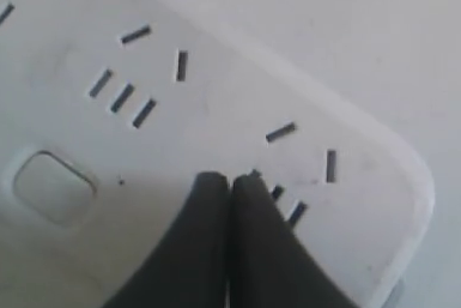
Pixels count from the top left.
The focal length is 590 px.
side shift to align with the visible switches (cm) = left by 5
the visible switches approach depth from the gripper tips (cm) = 3
